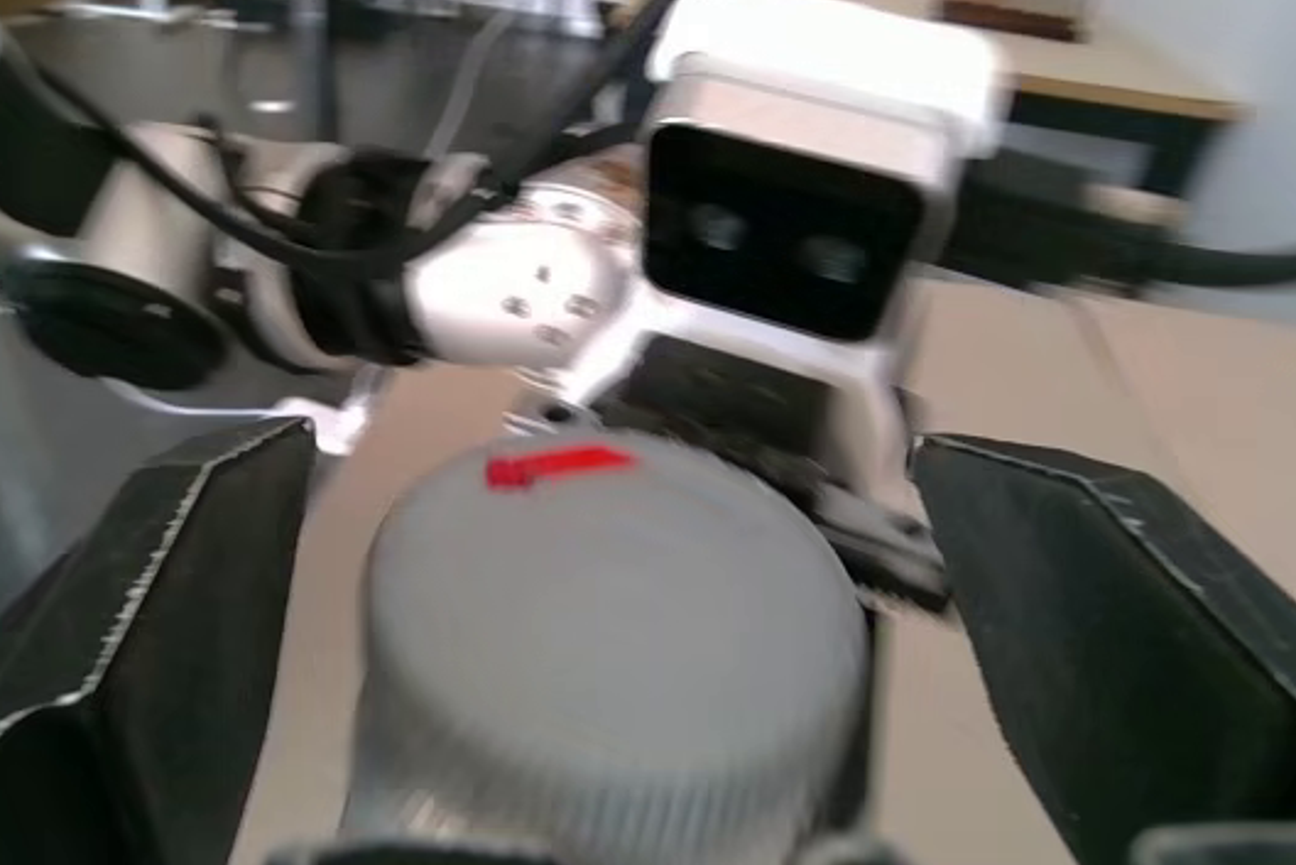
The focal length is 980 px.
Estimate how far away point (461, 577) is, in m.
0.086
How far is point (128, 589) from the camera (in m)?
0.064
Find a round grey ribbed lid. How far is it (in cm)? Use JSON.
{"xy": [618, 653], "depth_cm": 7.9}
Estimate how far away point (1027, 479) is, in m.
0.084
